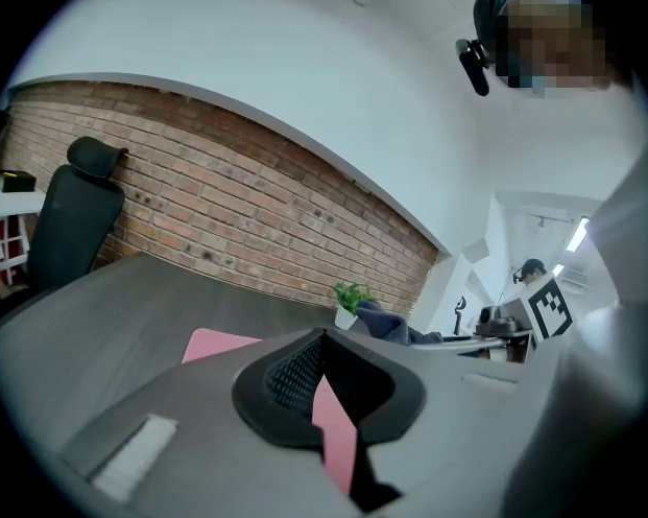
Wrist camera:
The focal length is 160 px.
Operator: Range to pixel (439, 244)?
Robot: 101.4 cm
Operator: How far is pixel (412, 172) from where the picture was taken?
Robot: 70.9 cm
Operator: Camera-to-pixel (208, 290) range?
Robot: 49.7 cm
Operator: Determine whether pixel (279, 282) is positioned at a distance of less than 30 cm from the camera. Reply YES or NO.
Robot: NO
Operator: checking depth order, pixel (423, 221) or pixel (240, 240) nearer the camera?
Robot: pixel (240, 240)
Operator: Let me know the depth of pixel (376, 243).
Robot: 90.1 cm
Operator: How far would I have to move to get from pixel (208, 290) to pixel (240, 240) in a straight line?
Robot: 23.9 cm
